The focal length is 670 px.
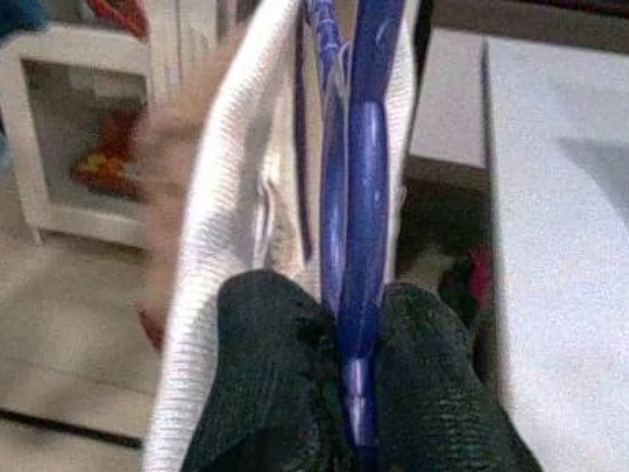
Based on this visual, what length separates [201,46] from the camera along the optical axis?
1.015 m

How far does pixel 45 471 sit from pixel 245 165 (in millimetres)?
943

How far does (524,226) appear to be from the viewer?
310 millimetres

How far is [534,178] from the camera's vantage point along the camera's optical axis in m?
0.343

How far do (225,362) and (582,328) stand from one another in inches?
8.52

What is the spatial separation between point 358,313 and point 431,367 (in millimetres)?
13

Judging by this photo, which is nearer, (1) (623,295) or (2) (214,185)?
(2) (214,185)

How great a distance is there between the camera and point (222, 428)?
0.065 metres

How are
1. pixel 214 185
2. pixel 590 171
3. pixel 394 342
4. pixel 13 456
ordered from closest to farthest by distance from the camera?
1. pixel 394 342
2. pixel 214 185
3. pixel 590 171
4. pixel 13 456

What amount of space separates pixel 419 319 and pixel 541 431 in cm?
16.0

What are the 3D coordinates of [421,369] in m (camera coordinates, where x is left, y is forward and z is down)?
(-0.011, 0.073, 0.015)

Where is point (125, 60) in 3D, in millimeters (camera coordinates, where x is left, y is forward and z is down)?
(307, 1058, -284)

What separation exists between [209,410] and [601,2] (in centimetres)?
96.2

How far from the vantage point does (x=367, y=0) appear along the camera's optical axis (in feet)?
0.241

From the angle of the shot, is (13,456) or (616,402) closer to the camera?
(616,402)

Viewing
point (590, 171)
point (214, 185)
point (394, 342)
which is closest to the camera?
point (394, 342)

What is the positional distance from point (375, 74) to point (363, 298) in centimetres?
2.7

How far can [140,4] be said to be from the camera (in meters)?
0.994

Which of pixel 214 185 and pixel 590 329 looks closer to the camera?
pixel 214 185

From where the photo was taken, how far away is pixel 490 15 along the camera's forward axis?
0.904 m

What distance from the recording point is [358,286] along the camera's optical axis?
83 mm

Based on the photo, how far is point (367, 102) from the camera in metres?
0.081

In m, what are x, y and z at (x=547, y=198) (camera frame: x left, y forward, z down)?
(-0.113, 0.329, -0.018)
